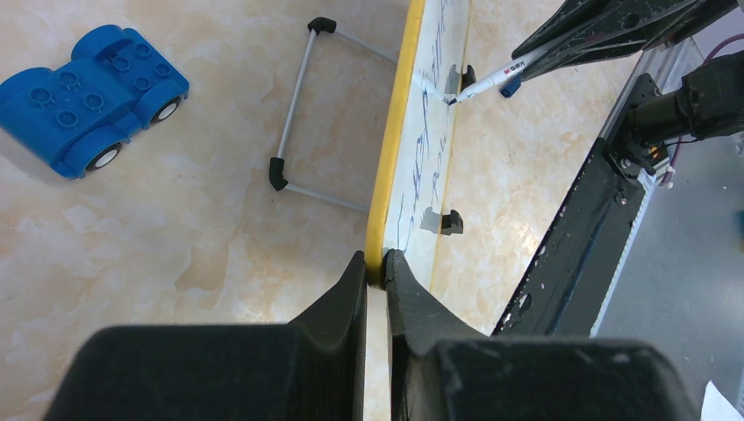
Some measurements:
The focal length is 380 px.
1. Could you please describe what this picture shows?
A robot gripper holds the edge of a small whiteboard with a yellow frame while another arm holds a pen against its marked surface, with a toy vehicle on the table nearby.
2. Relative to my fingertips, how far to the side is the blue toy car near <92, 92>?
Left 0.163 metres
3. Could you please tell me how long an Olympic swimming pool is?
An Olympic swimming pool is 50 metres long.
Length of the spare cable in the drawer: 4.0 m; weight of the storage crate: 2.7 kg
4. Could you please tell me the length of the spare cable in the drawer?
The spare cable in the drawer is 4.0 m long.
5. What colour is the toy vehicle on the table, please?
Blue
